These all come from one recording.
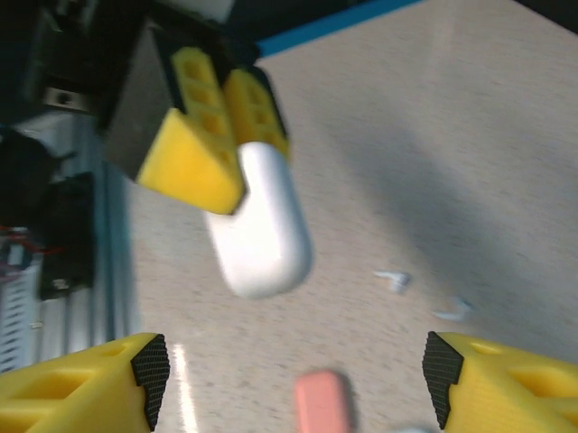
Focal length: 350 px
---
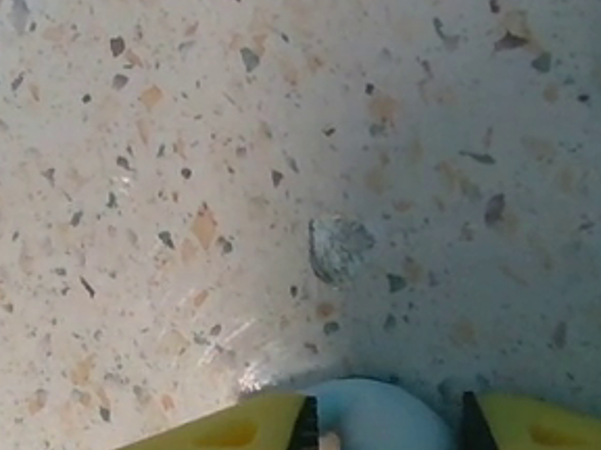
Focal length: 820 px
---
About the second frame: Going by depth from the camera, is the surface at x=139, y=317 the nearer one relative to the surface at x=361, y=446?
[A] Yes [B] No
B
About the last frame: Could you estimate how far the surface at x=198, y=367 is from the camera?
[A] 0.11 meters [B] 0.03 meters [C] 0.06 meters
A
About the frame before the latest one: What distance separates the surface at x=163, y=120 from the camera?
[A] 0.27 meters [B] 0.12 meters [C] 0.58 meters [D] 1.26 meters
B
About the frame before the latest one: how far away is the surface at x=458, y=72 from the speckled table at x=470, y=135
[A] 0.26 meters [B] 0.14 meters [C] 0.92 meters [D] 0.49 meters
B
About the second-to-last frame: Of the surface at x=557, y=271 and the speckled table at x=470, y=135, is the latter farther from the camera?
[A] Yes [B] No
A
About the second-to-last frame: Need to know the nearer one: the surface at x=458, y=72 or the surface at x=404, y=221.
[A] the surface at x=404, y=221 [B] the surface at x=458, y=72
A
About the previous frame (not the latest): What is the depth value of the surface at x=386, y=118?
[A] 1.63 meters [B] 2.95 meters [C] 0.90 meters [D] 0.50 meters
D
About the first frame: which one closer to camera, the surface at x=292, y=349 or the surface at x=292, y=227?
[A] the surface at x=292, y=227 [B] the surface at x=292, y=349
A
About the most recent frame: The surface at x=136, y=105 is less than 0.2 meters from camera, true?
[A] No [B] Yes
B
